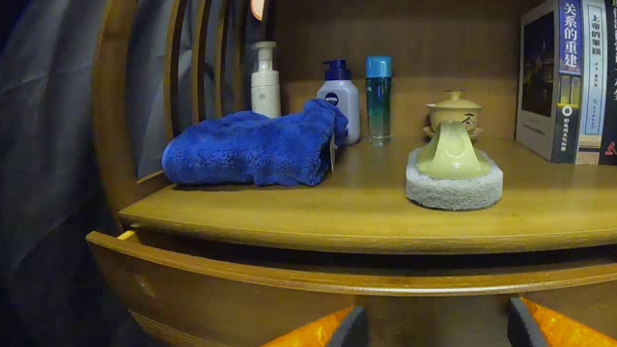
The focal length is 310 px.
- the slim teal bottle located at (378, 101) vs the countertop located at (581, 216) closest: countertop
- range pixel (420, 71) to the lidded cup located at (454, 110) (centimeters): 12.1
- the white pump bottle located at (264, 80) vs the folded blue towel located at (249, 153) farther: white pump bottle
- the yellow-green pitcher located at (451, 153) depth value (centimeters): 20.1
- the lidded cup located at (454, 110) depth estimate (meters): 0.372
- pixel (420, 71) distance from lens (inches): 17.6
